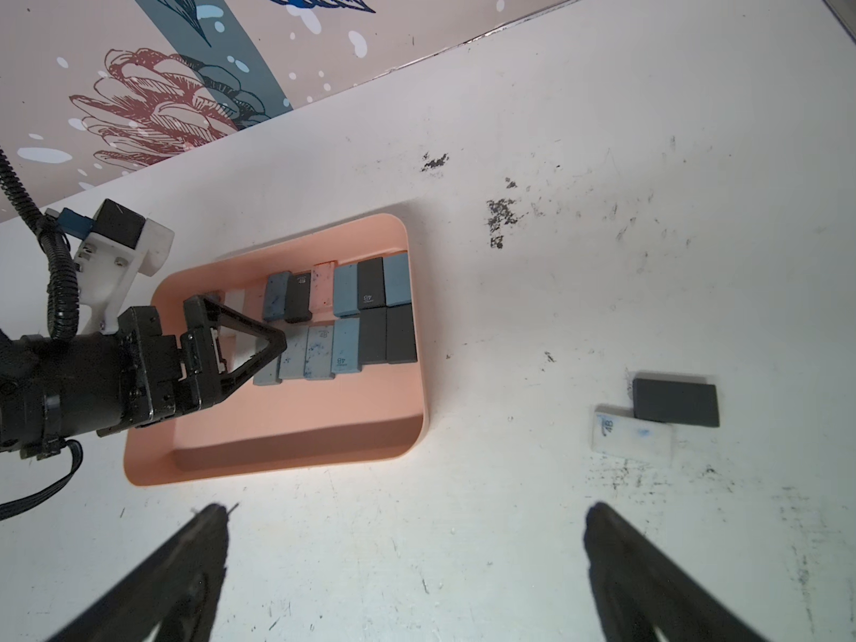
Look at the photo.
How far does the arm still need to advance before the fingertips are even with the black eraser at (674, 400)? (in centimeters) 12.5 cm.
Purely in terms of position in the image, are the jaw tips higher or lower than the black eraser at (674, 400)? Lower.
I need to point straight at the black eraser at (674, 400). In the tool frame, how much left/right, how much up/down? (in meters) 0.172 m right, 0.061 m down.
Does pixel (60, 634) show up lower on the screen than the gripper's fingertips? Yes.
